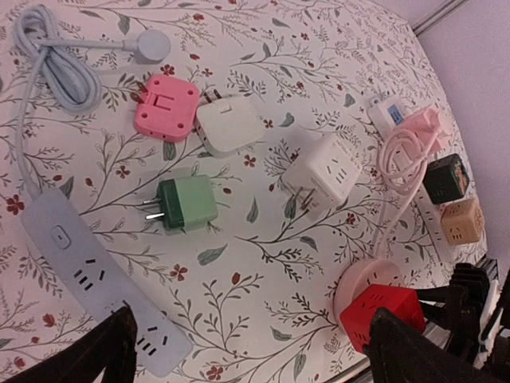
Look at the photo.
What translation of the gripper, in its own frame, lands the fingertips on the glossy red square socket at column 165, row 115 in millimetres? A rough figure will do.
=> left by 83, up by 48, forward by 185
Along the direction of approach, how far does the red adapter at column 401, row 301 lie ahead of the tips in millimetres? A rough figure will do. Number only.
=> 87
Could you work out how far sideways the hand needs to shift to line up with the red adapter at column 401, row 301 in millimetres? A rough figure will do.
=> right by 138
How far must the fingertips go to be at the green adapter at column 186, row 201 in millimetres? A rough figure will do. Number only.
=> 144
